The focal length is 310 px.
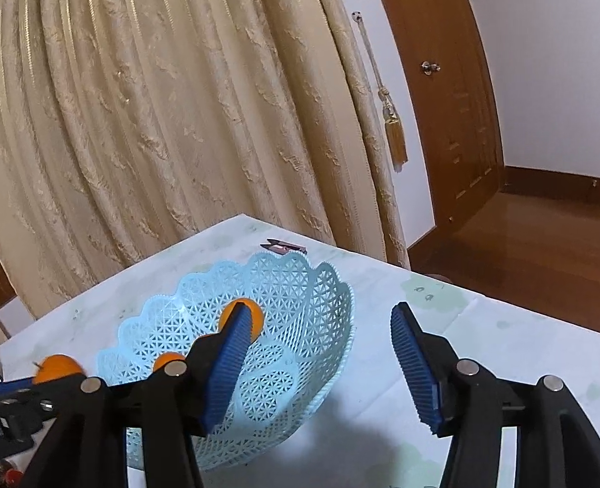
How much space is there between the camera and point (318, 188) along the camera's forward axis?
0.94 m

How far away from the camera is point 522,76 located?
1402mm

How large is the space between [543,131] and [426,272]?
4.421 feet

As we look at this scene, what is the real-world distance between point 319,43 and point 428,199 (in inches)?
37.14

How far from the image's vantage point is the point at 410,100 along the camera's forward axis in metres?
1.21

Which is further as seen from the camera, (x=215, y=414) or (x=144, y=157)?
(x=144, y=157)

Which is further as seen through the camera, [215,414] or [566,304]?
[566,304]

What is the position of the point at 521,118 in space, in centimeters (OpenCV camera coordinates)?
(152.8, -86.9, 156.9)

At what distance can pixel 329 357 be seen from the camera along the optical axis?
0.608ft

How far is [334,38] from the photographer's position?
0.78 metres

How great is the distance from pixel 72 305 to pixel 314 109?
2.595ft

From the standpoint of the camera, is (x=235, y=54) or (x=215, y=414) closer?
(x=215, y=414)

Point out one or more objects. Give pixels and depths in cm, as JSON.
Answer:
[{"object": "wooden floor", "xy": [570, 245], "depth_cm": 114.7}, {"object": "basket", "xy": [293, 305], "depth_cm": 25.5}]

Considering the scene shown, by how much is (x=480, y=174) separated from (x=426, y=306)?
185.9 cm

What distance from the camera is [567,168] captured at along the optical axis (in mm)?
1417

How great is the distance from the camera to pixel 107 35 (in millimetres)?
503

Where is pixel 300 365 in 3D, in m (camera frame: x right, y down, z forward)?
(0.000, 0.090, 0.215)

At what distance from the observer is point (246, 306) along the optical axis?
11.6 cm
